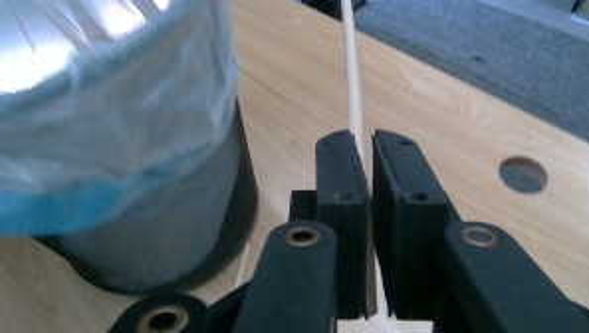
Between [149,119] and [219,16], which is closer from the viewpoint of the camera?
[149,119]

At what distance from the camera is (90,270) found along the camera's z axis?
1.286 ft

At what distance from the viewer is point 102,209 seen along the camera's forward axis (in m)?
0.255

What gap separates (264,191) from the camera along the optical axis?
47.8cm

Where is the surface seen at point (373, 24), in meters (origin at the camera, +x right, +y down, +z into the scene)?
(0.312, -0.556, 1.642)

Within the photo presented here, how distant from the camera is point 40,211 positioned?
238 millimetres

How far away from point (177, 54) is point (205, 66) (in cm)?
3.0

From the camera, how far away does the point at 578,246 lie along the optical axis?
1.282 ft

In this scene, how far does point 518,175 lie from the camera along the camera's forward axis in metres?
0.449

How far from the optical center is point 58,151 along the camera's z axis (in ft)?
0.716

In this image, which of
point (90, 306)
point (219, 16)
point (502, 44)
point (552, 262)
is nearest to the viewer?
point (219, 16)

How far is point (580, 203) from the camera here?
16.39 inches

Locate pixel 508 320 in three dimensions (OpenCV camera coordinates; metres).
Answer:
(0.027, 0.019, 0.053)

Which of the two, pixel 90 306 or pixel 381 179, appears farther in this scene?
pixel 90 306

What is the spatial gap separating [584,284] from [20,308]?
0.522m

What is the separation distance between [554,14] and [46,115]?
181.6cm

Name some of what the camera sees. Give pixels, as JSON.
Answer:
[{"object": "thin wooden stick", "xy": [350, 62]}]
